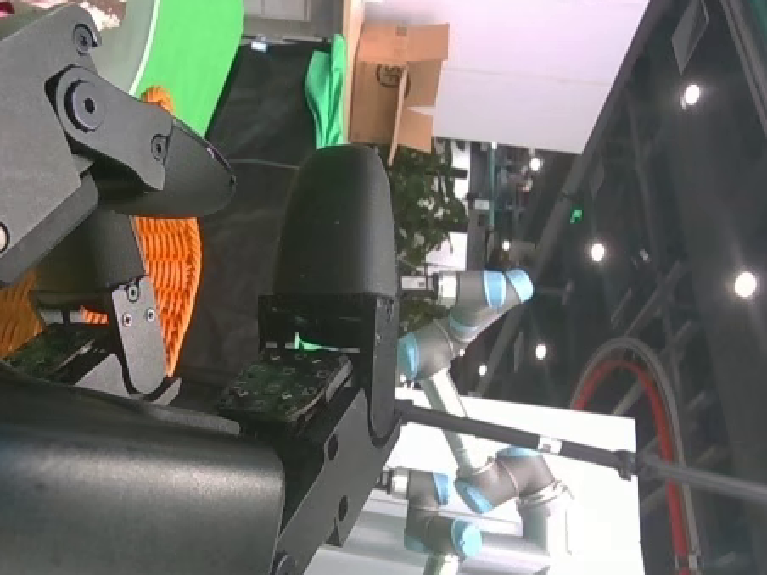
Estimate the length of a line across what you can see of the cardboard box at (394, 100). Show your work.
True size ~ 46.4 cm
Edges: (387, 144), (406, 27)
Size in the image = sqrt((406 - 387)**2 + (144 - 27)**2) = 119 px
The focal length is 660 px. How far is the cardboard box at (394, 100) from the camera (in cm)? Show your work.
Depth = focal length * true size / size in the image = 660 * 46.4 / 119 = 257.3 cm
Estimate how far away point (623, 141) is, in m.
5.977
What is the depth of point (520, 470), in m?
1.782
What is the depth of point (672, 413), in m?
4.876
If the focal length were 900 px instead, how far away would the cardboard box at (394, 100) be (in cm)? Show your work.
Depth = focal length * true size / size in the image = 900 * 46.4 / 119 = 350.9 cm
